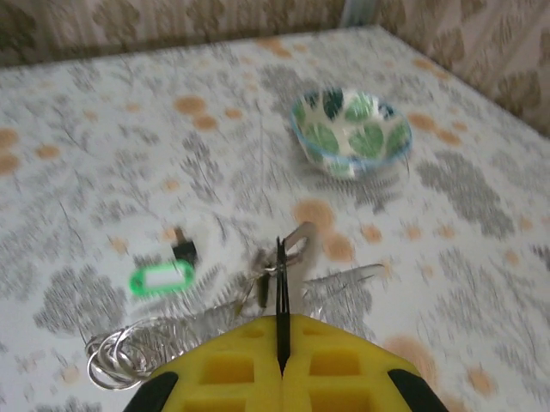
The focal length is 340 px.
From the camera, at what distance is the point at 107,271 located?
261 mm

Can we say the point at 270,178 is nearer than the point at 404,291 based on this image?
No

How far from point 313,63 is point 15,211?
1.430ft

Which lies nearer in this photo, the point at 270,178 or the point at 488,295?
the point at 488,295

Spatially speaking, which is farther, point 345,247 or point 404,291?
point 345,247

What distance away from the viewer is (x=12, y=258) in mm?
258

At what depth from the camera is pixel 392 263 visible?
29.7 cm

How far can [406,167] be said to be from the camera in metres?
0.385

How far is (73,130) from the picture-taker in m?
0.362

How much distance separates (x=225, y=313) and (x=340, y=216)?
14.4cm

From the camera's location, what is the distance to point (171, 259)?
274mm

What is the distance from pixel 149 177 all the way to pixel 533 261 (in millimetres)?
380

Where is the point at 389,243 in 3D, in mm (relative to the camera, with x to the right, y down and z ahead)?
(104, 35, 312)

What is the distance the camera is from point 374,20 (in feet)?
2.247

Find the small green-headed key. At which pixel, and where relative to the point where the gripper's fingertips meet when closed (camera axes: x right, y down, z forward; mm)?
[161, 279], offset (-90, 21, 163)

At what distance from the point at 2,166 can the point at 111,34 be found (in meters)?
0.305

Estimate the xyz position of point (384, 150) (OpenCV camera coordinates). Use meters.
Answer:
(0.115, -0.059, 0.360)

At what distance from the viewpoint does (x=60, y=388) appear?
0.207m
